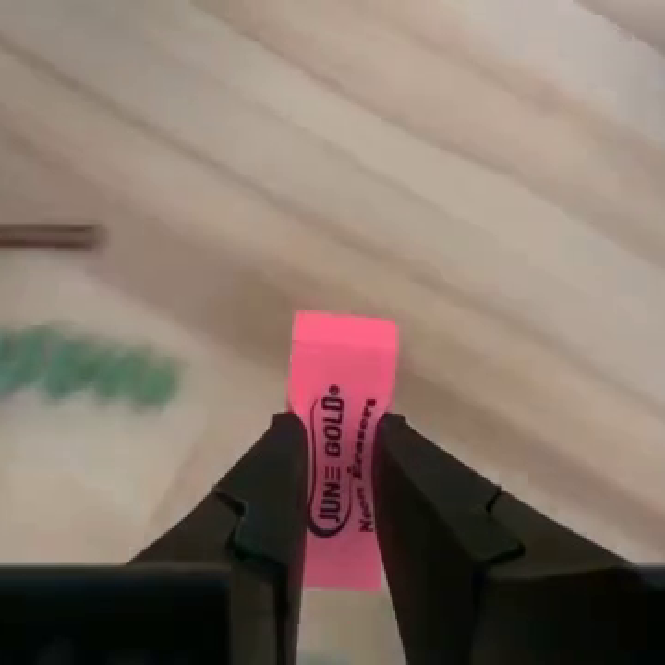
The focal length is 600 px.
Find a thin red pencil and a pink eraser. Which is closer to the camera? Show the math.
Thin red pencil: at (56, 239), depth ≈ 19.4 cm
Pink eraser: at (342, 344), depth ≈ 10.6 cm
Depths: 10.6 < 19.4
Answer: pink eraser
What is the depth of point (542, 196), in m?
0.182
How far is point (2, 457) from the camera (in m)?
0.204
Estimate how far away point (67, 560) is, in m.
0.206
